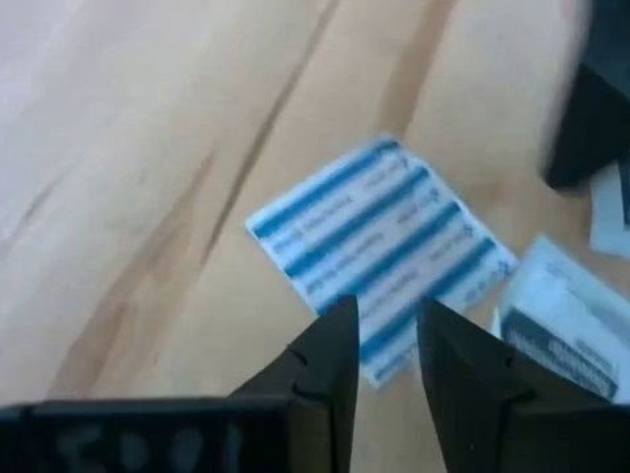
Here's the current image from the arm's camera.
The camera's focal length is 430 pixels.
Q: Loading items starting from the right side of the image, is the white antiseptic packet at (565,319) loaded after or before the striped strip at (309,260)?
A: Before
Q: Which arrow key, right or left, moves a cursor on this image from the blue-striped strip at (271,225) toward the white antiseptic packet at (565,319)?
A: Right
